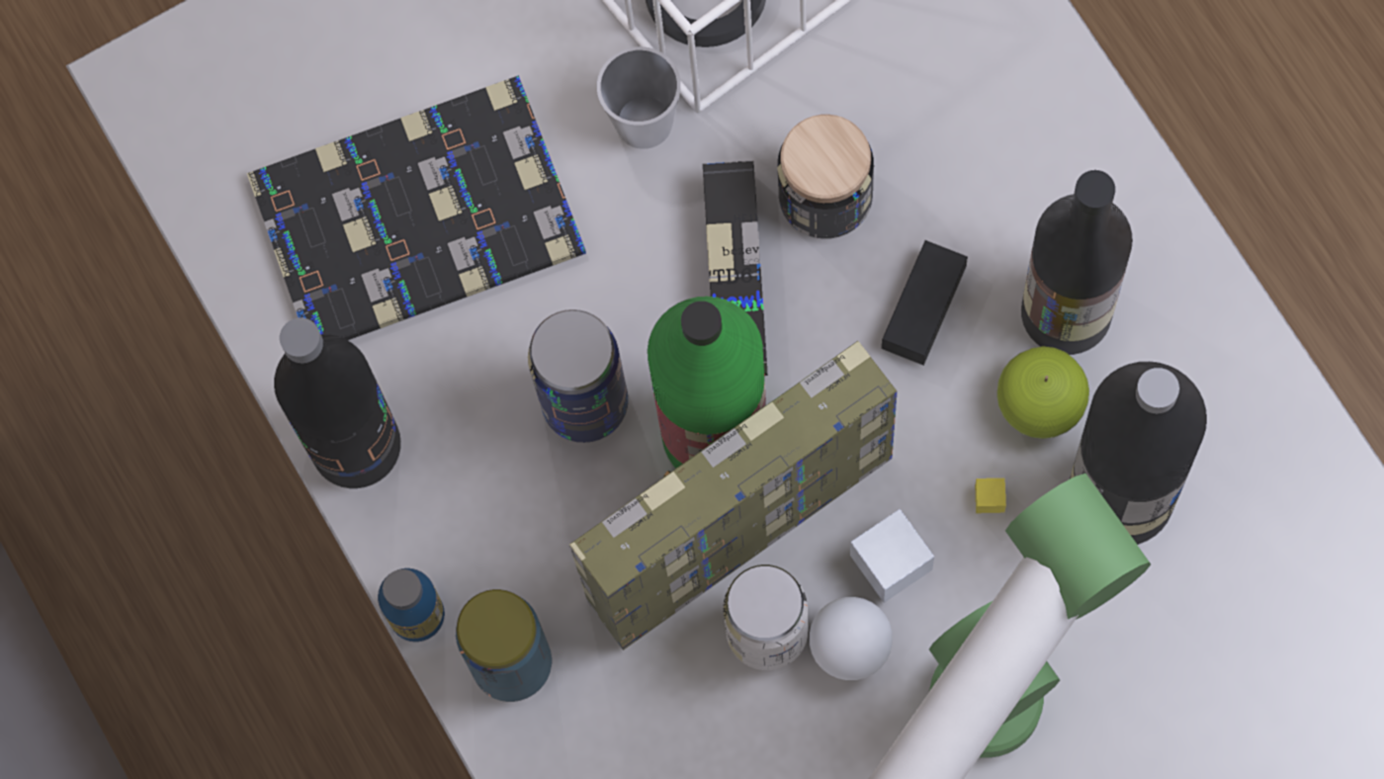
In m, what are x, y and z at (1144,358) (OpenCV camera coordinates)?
(0.375, -0.026, 2.699)

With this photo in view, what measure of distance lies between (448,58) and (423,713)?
2.748 feet

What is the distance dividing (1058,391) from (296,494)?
3.549 feet

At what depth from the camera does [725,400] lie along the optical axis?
96.78 inches

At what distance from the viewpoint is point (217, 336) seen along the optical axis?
3483mm

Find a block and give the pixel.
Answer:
[892,556]

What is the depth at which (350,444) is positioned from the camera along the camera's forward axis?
257.1 centimetres

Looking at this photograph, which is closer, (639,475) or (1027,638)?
(1027,638)

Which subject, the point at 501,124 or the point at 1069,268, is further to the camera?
the point at 501,124

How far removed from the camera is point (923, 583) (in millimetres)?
2652

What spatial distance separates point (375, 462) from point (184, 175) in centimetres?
32.6

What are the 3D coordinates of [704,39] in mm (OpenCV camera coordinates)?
(11, -298, 2774)

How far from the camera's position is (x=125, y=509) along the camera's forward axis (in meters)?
3.433

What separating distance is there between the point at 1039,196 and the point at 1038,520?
23.10 inches

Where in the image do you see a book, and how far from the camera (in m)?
(416, 213), 2.747 m

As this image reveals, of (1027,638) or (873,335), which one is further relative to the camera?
(873,335)

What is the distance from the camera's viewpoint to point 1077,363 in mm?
2647

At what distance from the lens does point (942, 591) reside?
2.650 m

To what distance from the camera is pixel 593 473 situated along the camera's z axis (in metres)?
2.690
